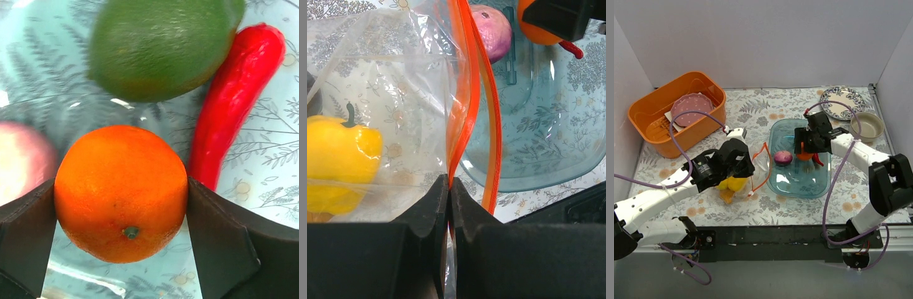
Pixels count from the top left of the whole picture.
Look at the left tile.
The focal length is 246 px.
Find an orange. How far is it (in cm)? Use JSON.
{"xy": [120, 190], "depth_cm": 11.0}
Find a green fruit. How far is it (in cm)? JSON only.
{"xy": [159, 43], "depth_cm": 11.4}
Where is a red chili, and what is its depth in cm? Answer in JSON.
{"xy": [234, 93], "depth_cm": 14.0}
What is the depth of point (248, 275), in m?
0.071
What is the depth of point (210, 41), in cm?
11.6
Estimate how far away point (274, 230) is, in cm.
7.2
